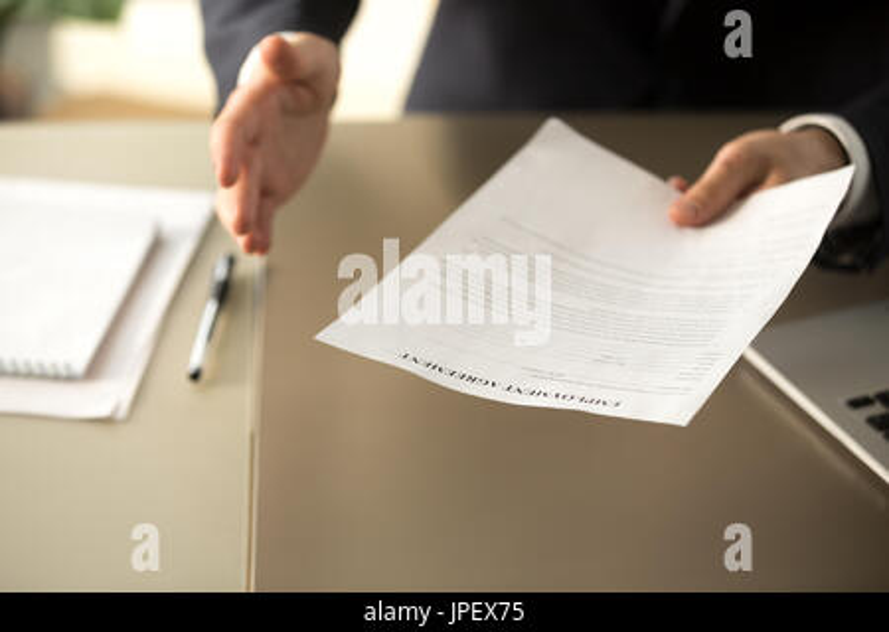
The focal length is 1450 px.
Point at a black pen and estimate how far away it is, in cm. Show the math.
Location: (210, 315)
Opposite edges: (192, 380), (228, 255)
Apparent size = sqrt((228 - 192)**2 + (380 - 255)**2) = 130 px
Real size ~ 8.3 cm
Distance from the camera = focal length * real size / apparent size = 1450 * 8.3 / 130 = 92.6 cm
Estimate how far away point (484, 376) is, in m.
0.74
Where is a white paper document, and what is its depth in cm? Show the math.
Location: (589, 287)
Opposite edges: (321, 334), (814, 251)
Apparent size = sqrt((814 - 321)**2 + (334 - 251)**2) = 500 px
Real size ~ 27.8 cm
Distance from the camera = focal length * real size / apparent size = 1450 * 27.8 / 500 = 80.6 cm
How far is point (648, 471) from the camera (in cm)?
82.0
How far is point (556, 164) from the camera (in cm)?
93.0
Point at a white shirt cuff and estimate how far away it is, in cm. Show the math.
Location: (858, 157)
Opposite edges: (822, 115), (868, 220)
Apparent size = sqrt((868 - 822)**2 + (220 - 115)**2) = 115 px
Real size ~ 7.4 cm
Distance from the camera = focal length * real size / apparent size = 1450 * 7.4 / 115 = 93.3 cm
